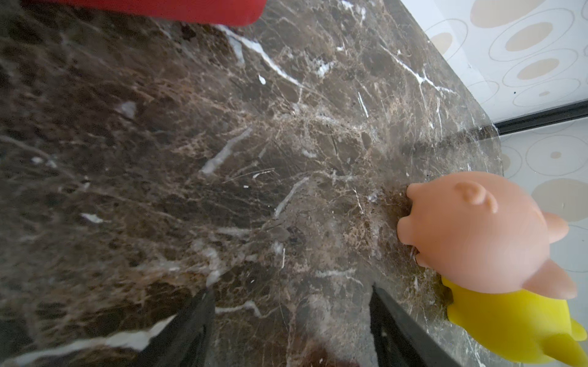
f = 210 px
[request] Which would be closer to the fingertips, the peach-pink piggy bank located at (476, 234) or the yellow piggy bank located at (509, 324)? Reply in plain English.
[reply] Comparing distances from the fingertips to the peach-pink piggy bank located at (476, 234) and to the yellow piggy bank located at (509, 324), the shorter one belongs to the peach-pink piggy bank.
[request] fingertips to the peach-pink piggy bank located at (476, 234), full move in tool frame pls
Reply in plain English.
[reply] In the end effector's frame, the offset from the fingertips to the peach-pink piggy bank located at (476, 234) is 15.7 cm right, 2.6 cm down and 7.4 cm forward.
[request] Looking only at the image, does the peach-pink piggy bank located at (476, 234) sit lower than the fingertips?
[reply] No.
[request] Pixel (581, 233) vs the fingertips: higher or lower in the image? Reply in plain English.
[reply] Pixel (581, 233) is higher in the image.
